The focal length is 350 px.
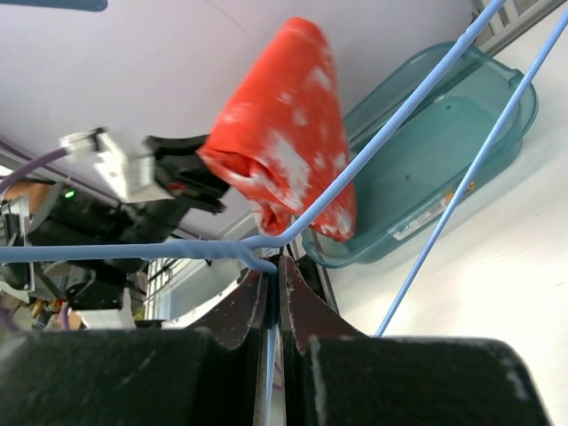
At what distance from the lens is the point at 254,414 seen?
2.48 inches

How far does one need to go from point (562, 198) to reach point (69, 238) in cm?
54.6

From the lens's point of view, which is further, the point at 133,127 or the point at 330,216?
the point at 133,127

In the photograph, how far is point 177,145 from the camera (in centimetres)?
34.9

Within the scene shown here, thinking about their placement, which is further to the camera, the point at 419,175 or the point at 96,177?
the point at 96,177

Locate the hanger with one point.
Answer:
(390,121)

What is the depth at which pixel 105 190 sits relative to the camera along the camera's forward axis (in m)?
0.71

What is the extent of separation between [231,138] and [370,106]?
1.152ft

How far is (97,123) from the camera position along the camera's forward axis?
610 mm

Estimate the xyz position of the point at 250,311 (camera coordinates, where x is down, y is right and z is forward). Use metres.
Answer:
(0.024, -0.008, 0.089)

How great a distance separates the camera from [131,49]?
1.743 ft

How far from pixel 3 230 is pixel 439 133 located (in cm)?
82.7

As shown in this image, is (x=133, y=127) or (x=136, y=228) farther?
(x=133, y=127)

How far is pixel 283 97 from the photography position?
1.237ft

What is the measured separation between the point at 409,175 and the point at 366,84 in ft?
0.62

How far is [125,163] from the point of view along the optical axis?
0.910 ft

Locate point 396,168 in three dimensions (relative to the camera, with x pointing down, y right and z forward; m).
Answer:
(-0.082, 0.192, 0.595)

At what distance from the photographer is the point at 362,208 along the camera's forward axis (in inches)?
23.99
